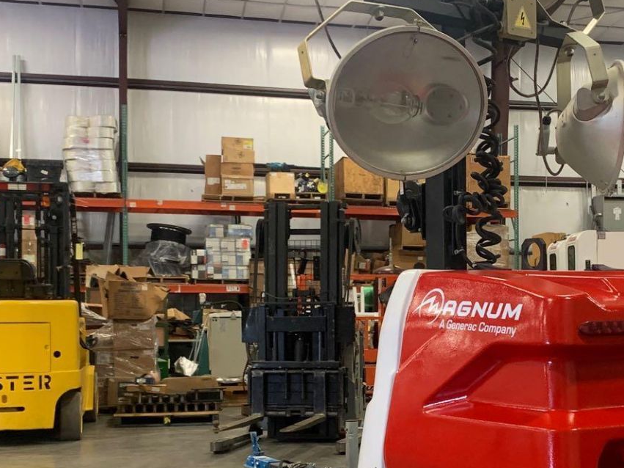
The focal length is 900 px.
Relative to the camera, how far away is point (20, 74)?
50.2ft

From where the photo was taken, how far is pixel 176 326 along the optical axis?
44.0 ft

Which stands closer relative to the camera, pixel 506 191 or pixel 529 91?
pixel 506 191

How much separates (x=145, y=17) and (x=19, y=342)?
865 cm

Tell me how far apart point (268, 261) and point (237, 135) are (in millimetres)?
7518

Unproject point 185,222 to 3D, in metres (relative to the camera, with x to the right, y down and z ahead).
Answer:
(-2.04, -0.15, 15.28)

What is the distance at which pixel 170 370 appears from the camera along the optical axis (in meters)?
12.5

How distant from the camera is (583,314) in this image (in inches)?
78.4

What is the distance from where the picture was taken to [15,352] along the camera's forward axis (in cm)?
822

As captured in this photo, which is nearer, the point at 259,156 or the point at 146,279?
the point at 146,279

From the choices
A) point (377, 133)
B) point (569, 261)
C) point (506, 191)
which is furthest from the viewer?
point (569, 261)

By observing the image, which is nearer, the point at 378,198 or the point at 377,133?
the point at 377,133

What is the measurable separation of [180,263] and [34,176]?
91.8 inches

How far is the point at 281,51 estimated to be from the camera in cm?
1589

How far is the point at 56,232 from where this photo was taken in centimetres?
967

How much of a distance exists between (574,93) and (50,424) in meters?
6.17

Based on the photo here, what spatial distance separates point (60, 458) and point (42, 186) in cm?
327

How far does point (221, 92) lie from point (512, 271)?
13.5 metres

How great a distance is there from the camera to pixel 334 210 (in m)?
8.38

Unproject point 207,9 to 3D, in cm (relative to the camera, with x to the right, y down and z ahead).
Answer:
(-166, -363, 1559)

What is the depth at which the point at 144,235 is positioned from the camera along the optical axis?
1519cm

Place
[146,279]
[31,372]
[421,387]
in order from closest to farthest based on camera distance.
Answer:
[421,387] < [31,372] < [146,279]

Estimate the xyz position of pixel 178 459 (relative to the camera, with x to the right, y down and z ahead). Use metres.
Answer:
(-1.07, 1.83, 7.30)
